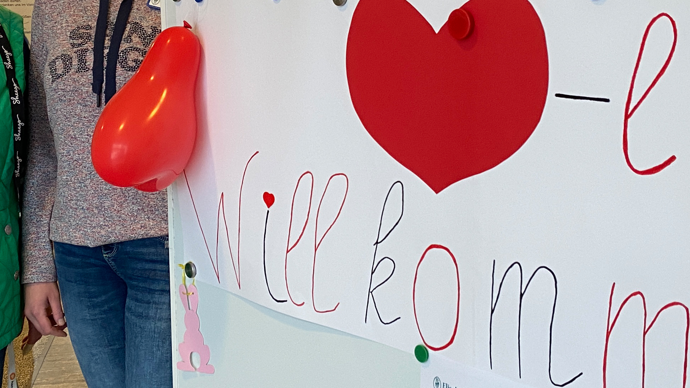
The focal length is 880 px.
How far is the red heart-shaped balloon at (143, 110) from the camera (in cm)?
117.2
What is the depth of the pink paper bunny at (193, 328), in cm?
127.1
